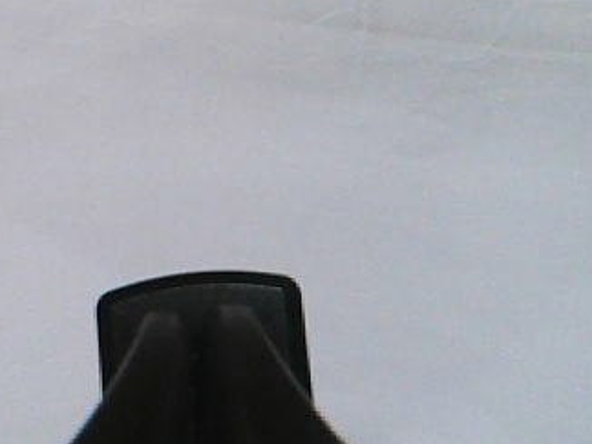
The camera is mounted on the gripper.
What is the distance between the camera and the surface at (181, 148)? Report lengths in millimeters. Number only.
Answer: 254
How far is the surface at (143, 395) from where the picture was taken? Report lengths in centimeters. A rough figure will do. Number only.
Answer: 9
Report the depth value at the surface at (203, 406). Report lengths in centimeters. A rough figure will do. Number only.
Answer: 10
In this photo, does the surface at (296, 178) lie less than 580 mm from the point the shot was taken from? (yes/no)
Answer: yes
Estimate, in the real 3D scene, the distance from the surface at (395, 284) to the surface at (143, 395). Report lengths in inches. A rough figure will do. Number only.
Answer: 6
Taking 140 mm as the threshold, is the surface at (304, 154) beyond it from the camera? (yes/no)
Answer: yes
